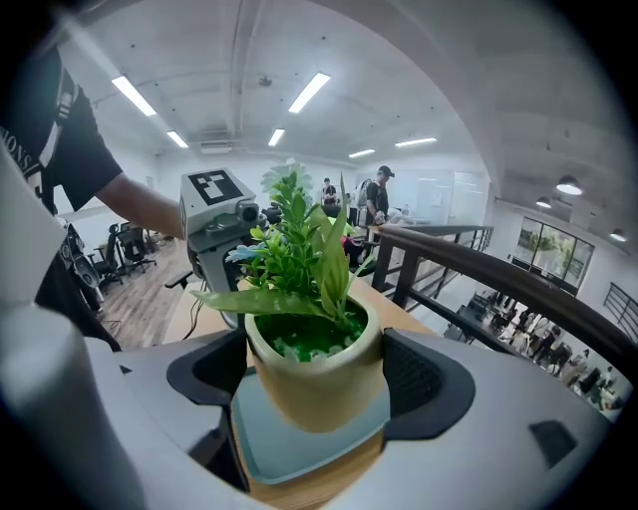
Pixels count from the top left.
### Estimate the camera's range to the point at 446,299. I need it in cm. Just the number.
148

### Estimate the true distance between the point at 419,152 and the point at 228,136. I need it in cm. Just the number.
608

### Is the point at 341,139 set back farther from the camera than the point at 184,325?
yes

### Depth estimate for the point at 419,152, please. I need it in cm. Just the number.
375

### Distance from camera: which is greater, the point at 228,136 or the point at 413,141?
point at 228,136

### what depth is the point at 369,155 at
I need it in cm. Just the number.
530

